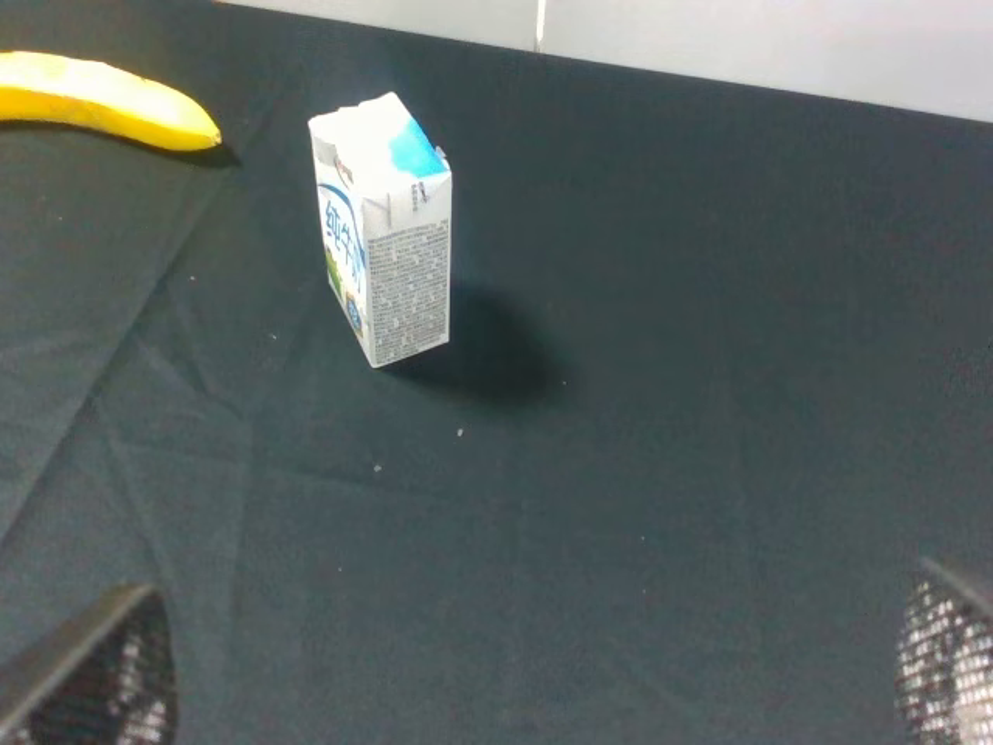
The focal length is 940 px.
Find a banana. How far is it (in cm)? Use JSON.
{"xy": [103, 103], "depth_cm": 55.0}
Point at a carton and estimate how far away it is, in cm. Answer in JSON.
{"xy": [385, 227], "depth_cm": 39.4}
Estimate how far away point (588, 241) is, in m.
0.541
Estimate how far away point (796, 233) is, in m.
0.558
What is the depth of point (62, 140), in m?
0.557
